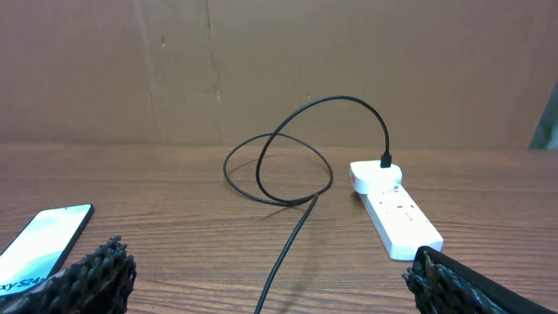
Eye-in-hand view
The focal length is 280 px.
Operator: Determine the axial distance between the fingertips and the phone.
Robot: The forward distance from the fingertips along the tool axis to the phone is 18.1cm.
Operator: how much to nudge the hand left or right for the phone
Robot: Seen from the wrist camera, the phone is offset from the fingertips by 29.2cm left.
